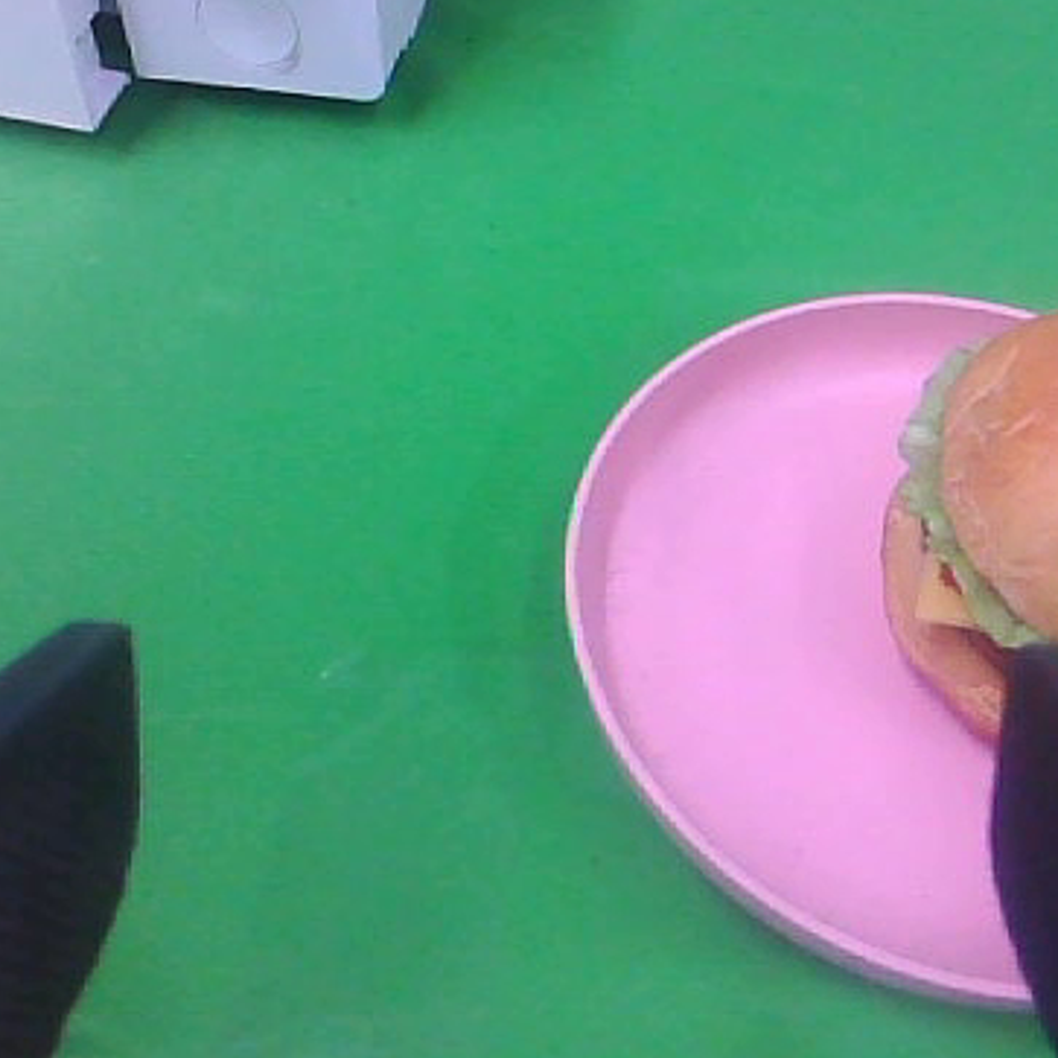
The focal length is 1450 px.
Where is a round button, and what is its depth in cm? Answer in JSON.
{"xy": [243, 16], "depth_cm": 49.5}
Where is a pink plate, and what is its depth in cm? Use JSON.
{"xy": [762, 706], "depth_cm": 38.1}
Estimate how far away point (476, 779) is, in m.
0.373
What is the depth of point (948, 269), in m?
0.492
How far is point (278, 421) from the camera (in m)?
0.444
